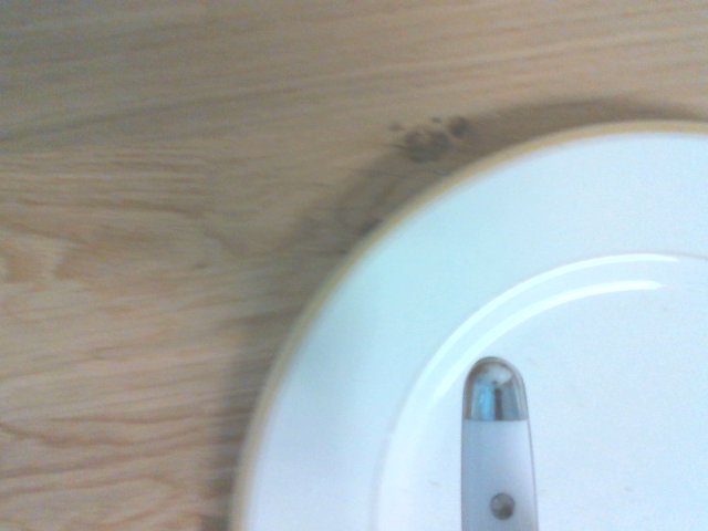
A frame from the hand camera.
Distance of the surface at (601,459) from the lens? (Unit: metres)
0.236 m

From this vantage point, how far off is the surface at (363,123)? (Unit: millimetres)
244 mm

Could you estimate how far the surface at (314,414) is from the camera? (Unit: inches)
8.7 in

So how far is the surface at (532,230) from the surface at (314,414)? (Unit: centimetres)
9.5 cm

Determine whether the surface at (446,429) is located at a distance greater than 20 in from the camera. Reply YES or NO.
NO

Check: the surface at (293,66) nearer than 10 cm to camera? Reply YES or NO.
NO

